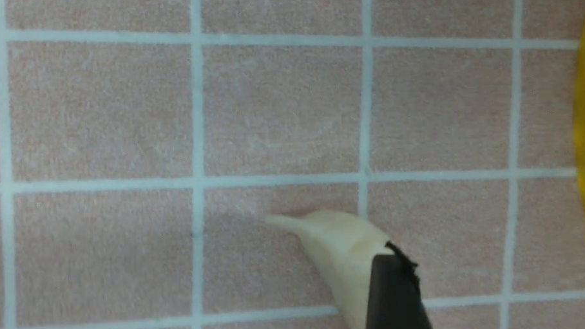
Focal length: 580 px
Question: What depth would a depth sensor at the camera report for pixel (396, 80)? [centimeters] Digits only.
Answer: 17.1

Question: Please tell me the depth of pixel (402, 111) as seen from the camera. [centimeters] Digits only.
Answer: 17.3

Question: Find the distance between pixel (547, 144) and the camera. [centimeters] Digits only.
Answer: 18.5

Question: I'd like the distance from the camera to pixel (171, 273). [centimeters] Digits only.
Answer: 16.2

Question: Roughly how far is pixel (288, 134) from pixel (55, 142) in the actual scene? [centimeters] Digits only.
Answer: 6.3

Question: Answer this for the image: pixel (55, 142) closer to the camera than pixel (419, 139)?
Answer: yes

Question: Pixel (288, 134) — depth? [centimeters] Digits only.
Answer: 16.6

